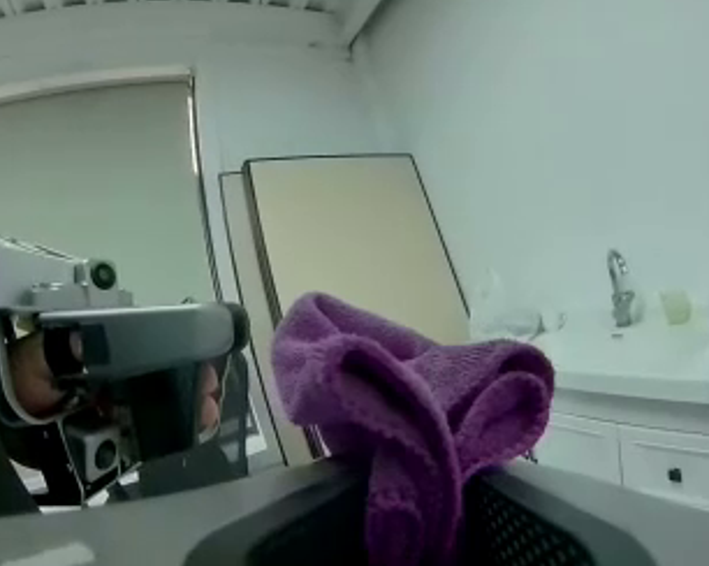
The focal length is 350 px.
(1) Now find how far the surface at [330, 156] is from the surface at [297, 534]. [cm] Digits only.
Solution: 188.3
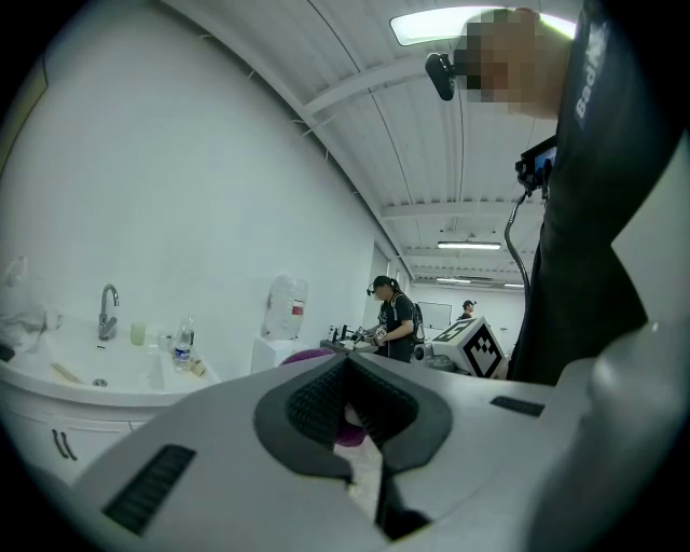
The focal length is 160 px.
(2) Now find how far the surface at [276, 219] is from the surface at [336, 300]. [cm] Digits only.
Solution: 118.2
